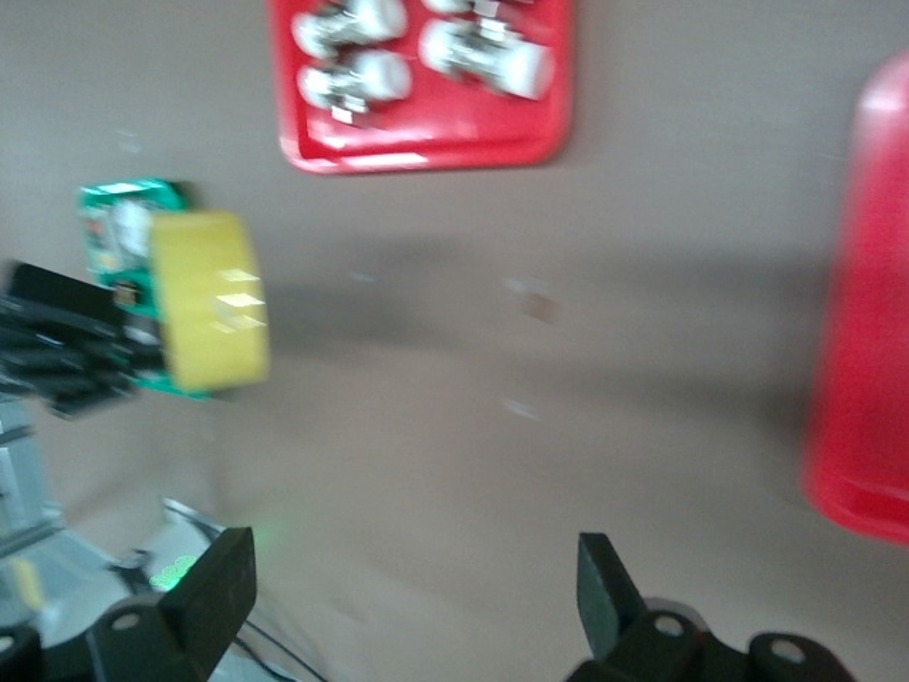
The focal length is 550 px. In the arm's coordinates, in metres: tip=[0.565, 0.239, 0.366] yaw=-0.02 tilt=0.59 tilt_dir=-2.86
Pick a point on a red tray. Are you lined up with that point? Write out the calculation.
Red tray: at (857, 482)
Spot straight below the gripper: (675, 307)
Offset right in the picture: about 0.147 m
Offset up in the picture: about -0.122 m
Picture right, in the arm's axes = (cos(yaw), sin(yaw)) = (cos(-0.02), sin(-0.02)) = (1.000, -0.020)
Picture up, in the arm's axes = (-sin(yaw), cos(yaw)) = (0.020, 1.000)
Move = offset right * picture right + offset up * picture up = 0.147 * (1.000, -0.020) + (-0.122) * (0.020, 1.000) = (0.145, -0.125) m
Target = tip + move = (0.565, 0.239) + (0.145, -0.125) = (0.710, 0.114) m
Distance to move = sqrt(0.145^2 + (-0.125)^2) = 0.191 m
Lined up (within 0.02 m)? 0.191 >= 0.02, so no
